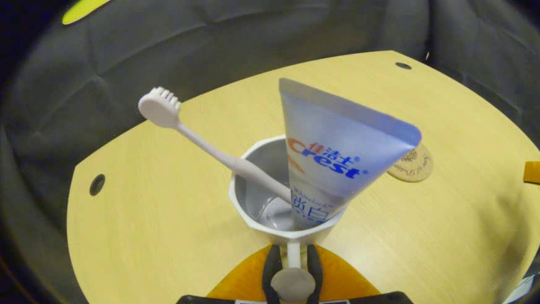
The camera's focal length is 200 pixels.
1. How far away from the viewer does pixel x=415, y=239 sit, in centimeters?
Pixel x=415, y=239 sits about 16.6 centimeters away.
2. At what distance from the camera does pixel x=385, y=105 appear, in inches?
Its depth is about 13.5 inches.
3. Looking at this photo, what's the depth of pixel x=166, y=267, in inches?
Maybe 7.5 inches.
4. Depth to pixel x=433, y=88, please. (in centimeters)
It's roughly 37.4 centimeters from the lens.
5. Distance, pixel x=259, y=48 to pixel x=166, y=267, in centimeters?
roughly 59.0 centimeters
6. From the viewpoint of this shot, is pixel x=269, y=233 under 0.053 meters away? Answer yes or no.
No
